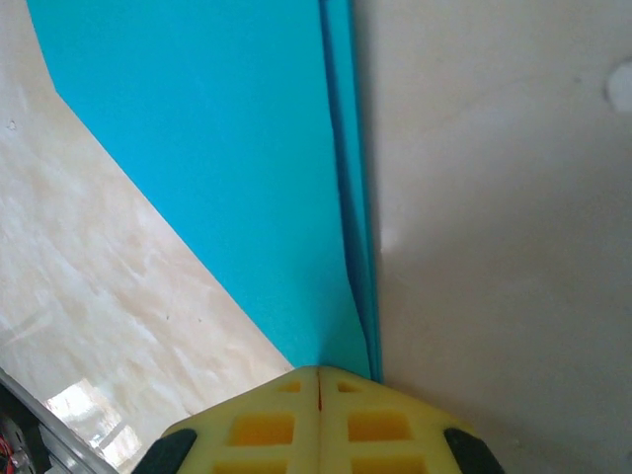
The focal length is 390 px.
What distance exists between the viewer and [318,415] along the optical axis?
0.07 metres

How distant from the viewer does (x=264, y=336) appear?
0.330ft

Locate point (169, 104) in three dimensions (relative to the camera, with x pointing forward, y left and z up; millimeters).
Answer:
(87, 33, 31)

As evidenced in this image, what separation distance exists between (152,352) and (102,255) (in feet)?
0.13

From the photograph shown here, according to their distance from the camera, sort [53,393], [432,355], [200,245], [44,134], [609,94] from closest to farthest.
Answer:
[609,94] < [432,355] < [200,245] < [44,134] < [53,393]

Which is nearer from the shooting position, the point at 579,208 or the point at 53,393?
the point at 579,208

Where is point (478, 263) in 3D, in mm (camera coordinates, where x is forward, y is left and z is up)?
(64, -27, -4)

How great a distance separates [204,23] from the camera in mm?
74

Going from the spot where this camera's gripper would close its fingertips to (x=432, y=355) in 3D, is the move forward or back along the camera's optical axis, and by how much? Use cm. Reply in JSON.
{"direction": "back", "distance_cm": 1.9}

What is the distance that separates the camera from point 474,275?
0.07 metres

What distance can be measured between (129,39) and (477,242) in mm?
86

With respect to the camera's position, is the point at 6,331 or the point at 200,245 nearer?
the point at 200,245

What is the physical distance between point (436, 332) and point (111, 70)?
0.316ft

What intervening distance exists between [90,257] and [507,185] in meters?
0.14

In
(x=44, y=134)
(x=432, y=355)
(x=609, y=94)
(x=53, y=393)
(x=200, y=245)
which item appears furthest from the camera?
(x=53, y=393)

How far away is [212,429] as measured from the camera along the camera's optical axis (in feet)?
0.21

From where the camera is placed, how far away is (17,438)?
0.28 meters

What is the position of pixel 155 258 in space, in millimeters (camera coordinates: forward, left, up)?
(117, 48, -5)

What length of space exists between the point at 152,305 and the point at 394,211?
0.09 m

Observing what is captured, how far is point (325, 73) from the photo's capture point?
6.5 centimetres

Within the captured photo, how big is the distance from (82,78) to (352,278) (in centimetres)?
9.0

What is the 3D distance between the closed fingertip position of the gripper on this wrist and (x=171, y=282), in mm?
55

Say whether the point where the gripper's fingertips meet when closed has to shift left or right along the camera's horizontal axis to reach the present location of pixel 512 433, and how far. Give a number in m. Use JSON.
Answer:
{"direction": "right", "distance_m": 0.035}

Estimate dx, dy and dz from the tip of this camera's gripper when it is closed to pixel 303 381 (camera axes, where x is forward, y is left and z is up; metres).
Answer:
(-0.012, 0.003, 0.006)

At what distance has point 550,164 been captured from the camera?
2.12 inches

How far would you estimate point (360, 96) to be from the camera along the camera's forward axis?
0.07 metres

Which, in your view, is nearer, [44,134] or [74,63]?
[74,63]
